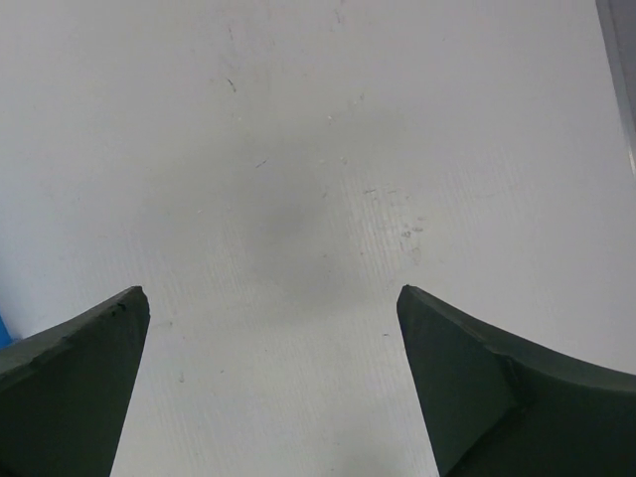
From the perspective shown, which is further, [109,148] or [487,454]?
[109,148]

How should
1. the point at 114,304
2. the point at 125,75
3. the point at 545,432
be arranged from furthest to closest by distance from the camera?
the point at 125,75 → the point at 114,304 → the point at 545,432

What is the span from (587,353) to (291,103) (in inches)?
12.53

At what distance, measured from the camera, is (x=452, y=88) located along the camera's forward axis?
35.5cm

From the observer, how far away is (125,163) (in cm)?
34.3

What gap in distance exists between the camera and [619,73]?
367 millimetres

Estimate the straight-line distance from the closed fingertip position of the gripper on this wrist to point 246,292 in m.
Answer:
0.21

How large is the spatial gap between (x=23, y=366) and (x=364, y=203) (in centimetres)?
29.9

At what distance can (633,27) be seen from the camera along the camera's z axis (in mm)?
363

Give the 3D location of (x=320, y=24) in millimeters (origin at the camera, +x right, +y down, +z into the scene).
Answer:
(1, -173, 348)

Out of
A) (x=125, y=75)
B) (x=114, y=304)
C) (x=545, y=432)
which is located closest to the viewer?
(x=545, y=432)

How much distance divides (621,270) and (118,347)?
39.3 cm

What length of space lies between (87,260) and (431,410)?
0.32 m

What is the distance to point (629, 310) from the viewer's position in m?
0.37

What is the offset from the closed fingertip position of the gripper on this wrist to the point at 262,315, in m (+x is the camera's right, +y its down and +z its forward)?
(-0.031, 0.045, 0.206)

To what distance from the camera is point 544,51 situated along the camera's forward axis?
0.36 meters

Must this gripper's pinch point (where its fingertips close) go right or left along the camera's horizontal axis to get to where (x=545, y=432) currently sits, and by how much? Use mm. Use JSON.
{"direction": "right", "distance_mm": 52}

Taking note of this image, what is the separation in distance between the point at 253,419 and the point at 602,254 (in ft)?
1.04

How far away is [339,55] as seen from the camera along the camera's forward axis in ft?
1.15

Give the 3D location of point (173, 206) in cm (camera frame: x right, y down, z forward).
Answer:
(-12.0, -2.7, 34.6)

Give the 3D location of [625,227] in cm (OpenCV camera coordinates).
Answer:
(24.6, -0.9, 36.7)

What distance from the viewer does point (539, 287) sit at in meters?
0.37

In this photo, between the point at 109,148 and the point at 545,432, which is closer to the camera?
the point at 545,432

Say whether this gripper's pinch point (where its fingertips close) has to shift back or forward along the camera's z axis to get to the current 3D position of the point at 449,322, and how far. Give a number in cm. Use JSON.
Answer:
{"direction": "back", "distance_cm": 3.9}

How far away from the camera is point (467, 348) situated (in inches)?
3.90

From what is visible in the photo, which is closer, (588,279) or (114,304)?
(114,304)

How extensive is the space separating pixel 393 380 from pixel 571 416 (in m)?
0.31
